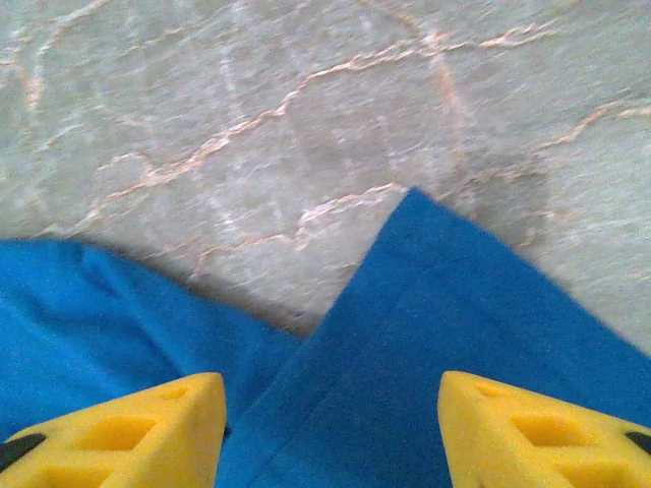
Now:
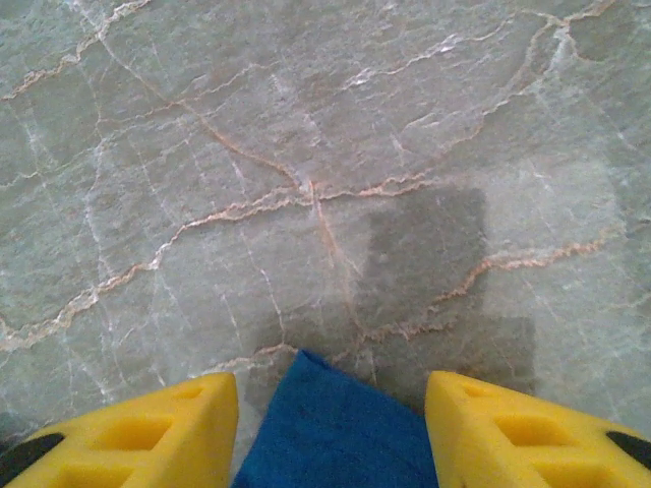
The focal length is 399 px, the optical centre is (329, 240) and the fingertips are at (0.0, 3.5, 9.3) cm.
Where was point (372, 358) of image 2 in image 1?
[474, 198]
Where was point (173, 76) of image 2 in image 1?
out of view
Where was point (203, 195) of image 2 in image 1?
[332, 47]
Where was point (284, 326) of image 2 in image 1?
[394, 168]
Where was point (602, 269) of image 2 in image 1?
out of view
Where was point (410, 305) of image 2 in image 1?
[517, 150]
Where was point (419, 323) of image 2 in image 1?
[523, 167]
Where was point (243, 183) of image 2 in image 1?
[370, 35]
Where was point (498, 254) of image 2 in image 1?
[616, 102]
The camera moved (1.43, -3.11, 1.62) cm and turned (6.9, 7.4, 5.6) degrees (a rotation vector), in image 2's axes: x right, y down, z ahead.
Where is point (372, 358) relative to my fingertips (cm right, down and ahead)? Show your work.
Match in image 1: (474, 198)
Lens distortion: small
Without the rotation = (474, 198) rotated by (-6.9, -7.4, -5.6) degrees = (415, 236)
Disparity in y = 236 - 358 = -122 px
Pixels from centre = 236 - 240 = -4 px
Depth = (focal length · move down - pixels from centre · move ahead) / disparity = (399 · (-3.11) - (-4) · 1.62) / (-122) = (-1240.89 - (-6.48)) / (-122) = -1234.41 / (-122) = 10.1 cm
Right of the camera = (x - centre x) · depth / focal length = (372 - 329) · 10.1 / 399 = 1.1 cm
Down from the camera = (y - centre y) · depth / focal length = (358 - 240) · 10.1 / 399 = 3.0 cm
Offset = (right, down, depth) - fingertips = (1.1, 3.0, 10.1) - (0.0, 3.5, 9.3) = (1.1, -0.5, 0.8) cm
Between the fingers? maybe
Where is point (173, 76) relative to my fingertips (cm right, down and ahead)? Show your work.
Match in image 1: out of view, so can't triangulate
Estimated depth ≈ 11.1 cm
Right of the camera = (x - centre x) · depth / focal length = (173 - 329) · 11.1 / 399 = -4.3 cm
Down from the camera = (y - centre y) · depth / focal length = (76 - 240) · 11.1 / 399 = -4.6 cm
Offset = (right, down, depth) - fingertips = (-4.3, -4.6, 11.1) - (0.0, 3.5, 9.3) = (-4.3, -8.1, 1.8) cm
Between the fingers? no
